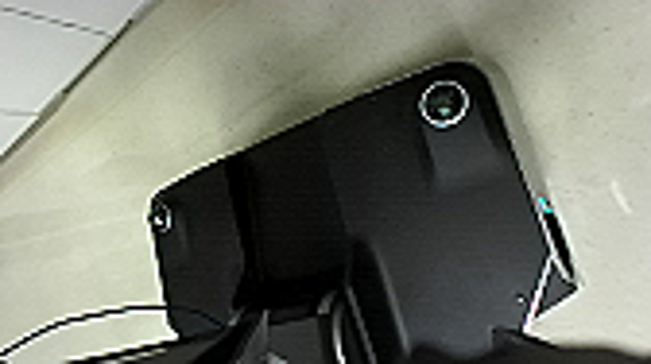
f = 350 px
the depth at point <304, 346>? From the lens, point <304, 346> is about 40.8 centimetres away.
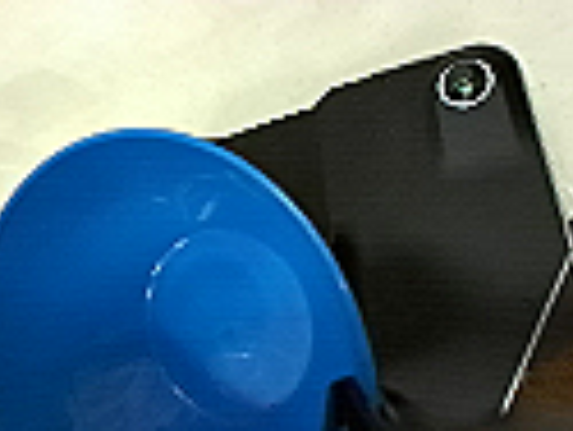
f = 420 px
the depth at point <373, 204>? From the lens, point <373, 204> is about 45.2 centimetres away.
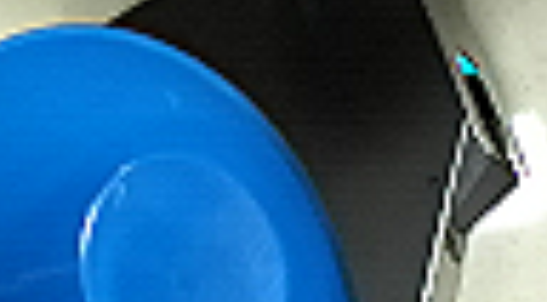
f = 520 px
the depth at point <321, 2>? From the lens, point <321, 2> is about 46.2 centimetres away.
